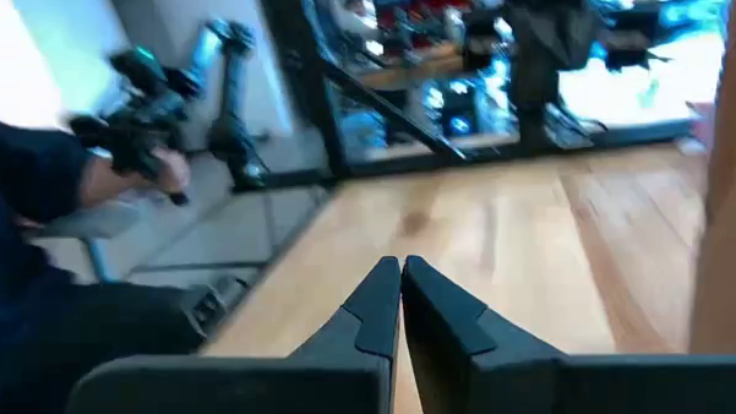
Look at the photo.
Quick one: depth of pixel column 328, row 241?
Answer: roughly 47.4cm
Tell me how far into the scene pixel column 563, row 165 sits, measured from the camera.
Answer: roughly 51.0cm
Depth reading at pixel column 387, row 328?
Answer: roughly 6.8cm
